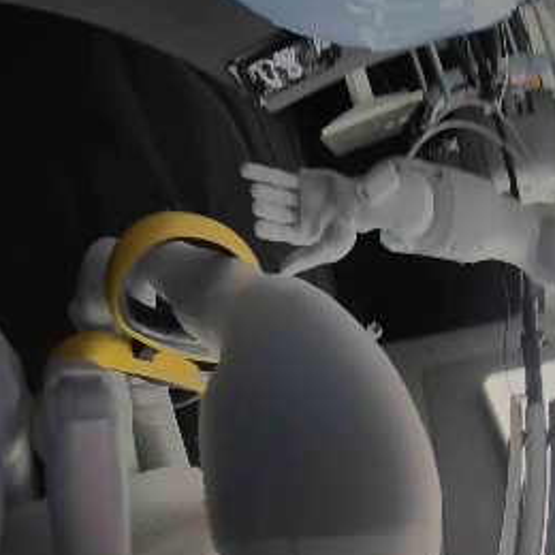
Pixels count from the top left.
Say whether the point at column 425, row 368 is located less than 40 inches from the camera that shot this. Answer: Nope
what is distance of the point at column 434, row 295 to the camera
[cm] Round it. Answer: Roughly 282 centimetres
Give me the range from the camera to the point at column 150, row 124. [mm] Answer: Roughly 708 millimetres
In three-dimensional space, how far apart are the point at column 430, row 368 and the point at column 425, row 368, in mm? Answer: Roughly 39 millimetres
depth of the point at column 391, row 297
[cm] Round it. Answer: Roughly 291 centimetres
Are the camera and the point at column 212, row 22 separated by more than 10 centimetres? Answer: Yep
